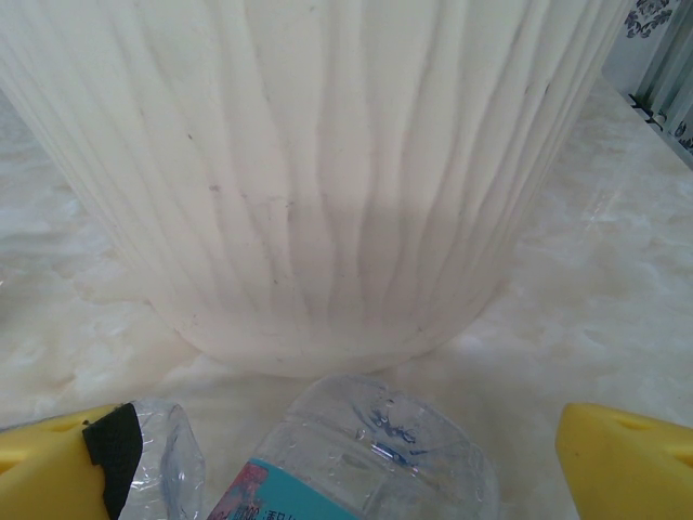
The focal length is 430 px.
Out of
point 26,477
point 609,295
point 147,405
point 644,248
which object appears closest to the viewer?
point 26,477

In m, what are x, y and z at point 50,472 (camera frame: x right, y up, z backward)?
(-0.047, -0.033, -0.067)

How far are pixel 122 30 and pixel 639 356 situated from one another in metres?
0.24

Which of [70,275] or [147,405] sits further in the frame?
[70,275]

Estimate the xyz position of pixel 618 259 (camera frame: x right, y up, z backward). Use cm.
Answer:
(16.0, 0.3, -24.9)

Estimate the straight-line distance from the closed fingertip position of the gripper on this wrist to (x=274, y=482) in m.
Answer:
0.03

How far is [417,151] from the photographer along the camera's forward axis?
0.348 ft

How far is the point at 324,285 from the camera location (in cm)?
14.1

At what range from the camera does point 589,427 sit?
0.271 ft

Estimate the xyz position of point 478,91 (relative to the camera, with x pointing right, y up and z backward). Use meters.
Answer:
(0.031, 0.040, -0.099)

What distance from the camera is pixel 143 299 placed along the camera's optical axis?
0.755 ft

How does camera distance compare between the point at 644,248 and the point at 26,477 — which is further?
the point at 644,248

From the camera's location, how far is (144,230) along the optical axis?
0.13m

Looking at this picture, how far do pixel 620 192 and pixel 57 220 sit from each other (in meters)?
0.38

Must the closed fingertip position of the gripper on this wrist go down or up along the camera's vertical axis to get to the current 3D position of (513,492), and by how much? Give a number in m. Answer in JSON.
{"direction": "down", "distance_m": 0.053}

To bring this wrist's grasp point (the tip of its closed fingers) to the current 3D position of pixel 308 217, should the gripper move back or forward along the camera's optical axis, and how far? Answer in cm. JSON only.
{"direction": "forward", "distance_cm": 2.4}

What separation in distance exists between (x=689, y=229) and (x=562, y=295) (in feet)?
0.37

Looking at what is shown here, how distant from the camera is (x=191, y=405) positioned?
7.41 inches

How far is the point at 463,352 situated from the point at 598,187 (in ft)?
0.58

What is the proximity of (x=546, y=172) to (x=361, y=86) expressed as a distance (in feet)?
0.31

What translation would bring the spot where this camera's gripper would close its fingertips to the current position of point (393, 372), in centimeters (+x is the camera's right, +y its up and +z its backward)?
(2.1, -1.5, -10.6)

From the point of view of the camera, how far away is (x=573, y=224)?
27.0 centimetres

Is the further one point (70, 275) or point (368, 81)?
point (70, 275)

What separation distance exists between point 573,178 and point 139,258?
0.943 ft

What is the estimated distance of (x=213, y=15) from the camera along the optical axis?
3.03 inches

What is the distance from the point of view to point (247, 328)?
16.7 centimetres

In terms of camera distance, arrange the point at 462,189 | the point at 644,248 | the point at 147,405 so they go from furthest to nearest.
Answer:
1. the point at 644,248
2. the point at 147,405
3. the point at 462,189
